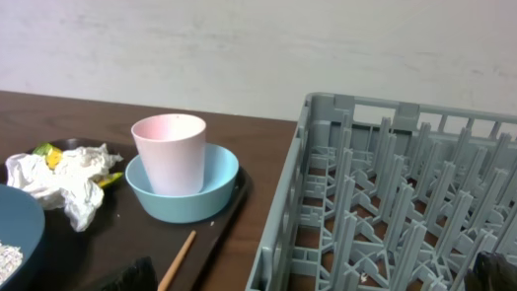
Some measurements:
Would the tray at <124, 236> be on the left or right hand side of a person facing the camera head-on? Right.
With y measured upward from the image's bottom edge, which of the cup or the rice comes first when sorting by y ascending? The rice.
Looking from the bottom of the picture upward, is the rice seen later than the cup? No.
Looking at this photo, which side of the cup holds the rice, right or left? Left.
To centre the tray at <124, 236> in view, should the wrist camera pan right or left? Left.
Is pulling the cup to the left in the photo a way to move it away from the rice? No.
